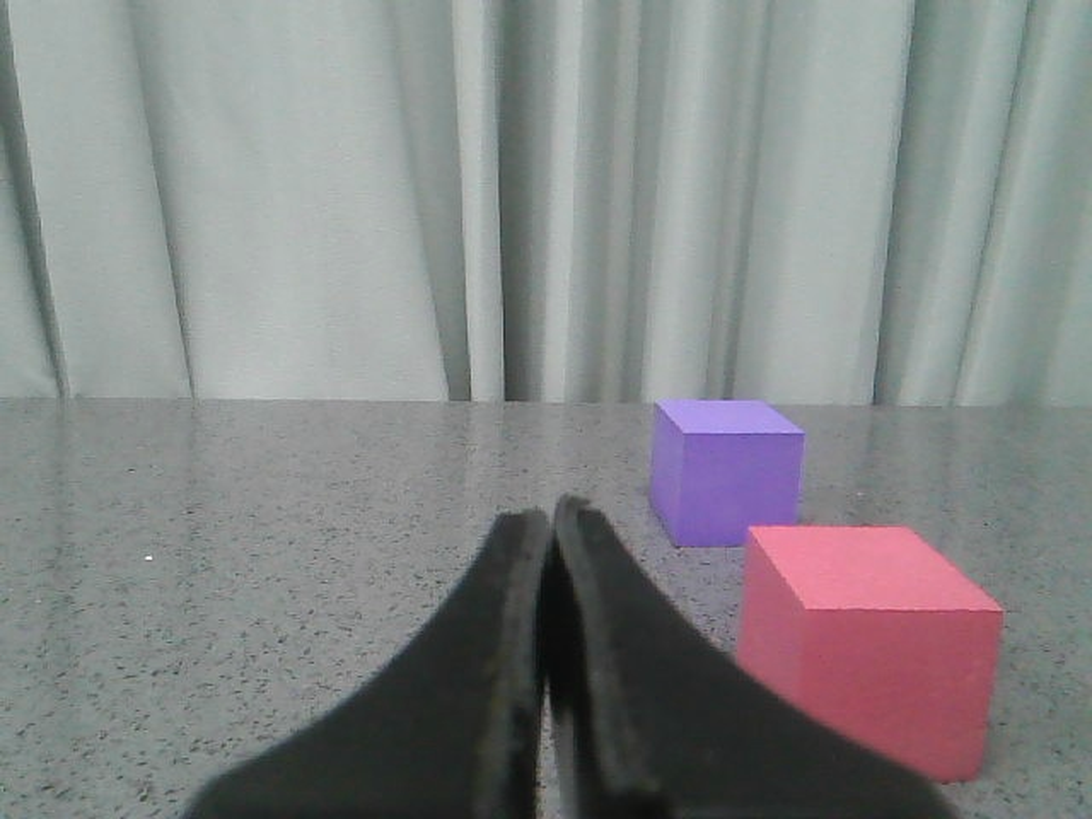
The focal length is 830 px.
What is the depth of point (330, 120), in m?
0.620
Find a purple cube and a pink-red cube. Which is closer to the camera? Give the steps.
Purple cube: at (726, 456), depth ≈ 40.8 cm
Pink-red cube: at (865, 630), depth ≈ 24.5 cm
Depths: 24.5 < 40.8
Closer: pink-red cube
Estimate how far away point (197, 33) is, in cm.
60.6
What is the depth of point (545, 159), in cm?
65.4
